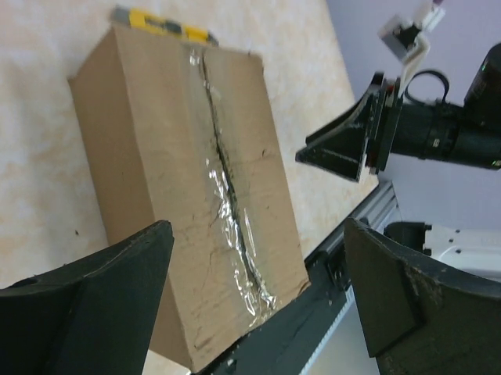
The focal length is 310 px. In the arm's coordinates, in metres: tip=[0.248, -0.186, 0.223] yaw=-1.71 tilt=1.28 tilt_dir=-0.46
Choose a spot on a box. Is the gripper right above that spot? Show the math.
Box: at (174, 112)
Spot straight below the gripper: (105, 249)
Offset right in the image ≈ 0.005 m
Offset up in the image ≈ 0.106 m
Image right, in the arm's axes = (cos(yaw), sin(yaw)) = (cos(-1.71), sin(-1.71)) = (-0.139, -0.990)
Image up, in the arm's axes = (-sin(yaw), cos(yaw)) = (0.990, -0.139)
Move = offset right × image right + offset up × image up = 0.005 × (-0.139, -0.990) + 0.106 × (0.990, -0.139) = (0.104, -0.020) m
Target = tip + move = (0.248, -0.186) + (0.104, -0.020) = (0.352, -0.206) m
Distance to move = √(0.104² + (-0.020)²) = 0.106 m
Lined up (within 0.02 m)? 0.106 ≥ 0.02, so no
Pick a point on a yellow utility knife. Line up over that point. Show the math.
Yellow utility knife: at (133, 17)
Spot straight below the gripper: (105, 249)
Offset right in the image ≈ -0.009 m (measured parallel to the ground, though from here the point appears right of the landing spot)
Offset up in the image ≈ 0.256 m
Image right, in the arm's axes = (cos(yaw), sin(yaw)) = (cos(-1.71), sin(-1.71)) = (-0.139, -0.990)
Image up, in the arm's axes = (-sin(yaw), cos(yaw)) = (0.990, -0.139)
Move = offset right × image right + offset up × image up = -0.009 × (-0.139, -0.990) + 0.256 × (0.990, -0.139) = (0.255, -0.027) m
Target = tip + move = (0.248, -0.186) + (0.255, -0.027) = (0.503, -0.213) m
Distance to move = √(0.255² + (-0.027)²) = 0.256 m
Lined up before moving (within 0.02 m)? 0.256 ≥ 0.02, so no
